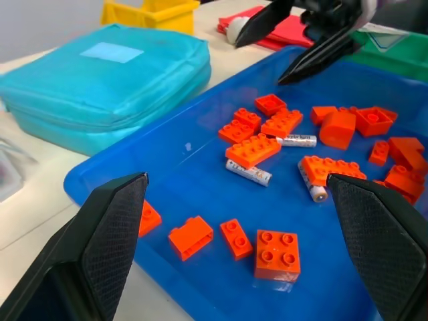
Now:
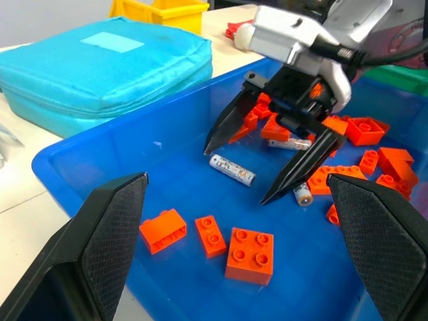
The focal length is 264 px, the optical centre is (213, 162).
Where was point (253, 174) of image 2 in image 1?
[270, 175]
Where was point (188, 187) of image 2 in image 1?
[207, 192]
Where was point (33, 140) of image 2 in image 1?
[47, 157]
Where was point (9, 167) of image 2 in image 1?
[28, 186]
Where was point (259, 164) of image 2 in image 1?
[273, 164]
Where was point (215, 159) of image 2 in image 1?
[230, 162]
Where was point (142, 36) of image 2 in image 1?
[140, 43]
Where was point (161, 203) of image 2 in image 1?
[183, 211]
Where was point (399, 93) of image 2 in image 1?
[403, 80]
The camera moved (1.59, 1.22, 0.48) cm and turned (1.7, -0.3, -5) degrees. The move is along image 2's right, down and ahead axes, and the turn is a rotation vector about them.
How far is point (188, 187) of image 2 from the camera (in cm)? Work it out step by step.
Same point in image 1: (207, 192)
Lens distortion: small
Without the rotation = (207, 192) rotated by (-1.7, 0.3, 5) degrees = (205, 199)
Parallax in x = 205 − 188 = 17 px
Pixels from centre = 205 − 213 = -8 px
Depth = (focal length × move right − pixels from centre × move ahead) / parallax = (264 × 1.59 − (-8) × 0.48) / 17 = (419.76 − (-3.84)) / 17 = 423.6 / 17 = 24.9 cm
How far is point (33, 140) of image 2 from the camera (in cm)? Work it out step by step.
Same point in image 1: (47, 157)
Lens distortion: small
Without the rotation = (47, 157) rotated by (-1.7, 0.3, 5) degrees = (50, 150)
Parallax in x = 50 − 33 = 17 px
Pixels from centre = 50 − 213 = -163 px
Depth = (focal length × move right − pixels from centre × move ahead) / parallax = (264 × 1.59 − (-163) × 0.48) / 17 = (419.76 − (-78.24)) / 17 = 498 / 17 = 29.3 cm
